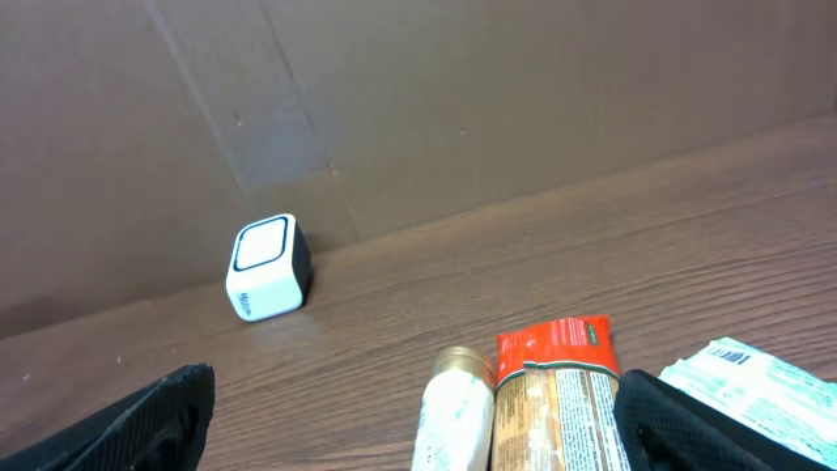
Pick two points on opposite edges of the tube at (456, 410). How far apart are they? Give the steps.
Physical size: about 4.5 cm
Edge pixels: (423, 407), (493, 414)
Apparent size = sqrt((493 - 423)^2 + (414 - 407)^2) = 70 px
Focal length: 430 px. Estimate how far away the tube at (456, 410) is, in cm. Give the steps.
Depth = focal length * physical size / apparent size = 430 * 4.5 / 70 = 27.6 cm
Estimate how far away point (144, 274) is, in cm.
73.6
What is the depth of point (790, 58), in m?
0.519
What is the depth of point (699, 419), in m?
0.069
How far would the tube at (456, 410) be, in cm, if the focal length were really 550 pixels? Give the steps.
Depth = focal length * physical size / apparent size = 550 * 4.5 / 70 = 35.4 cm
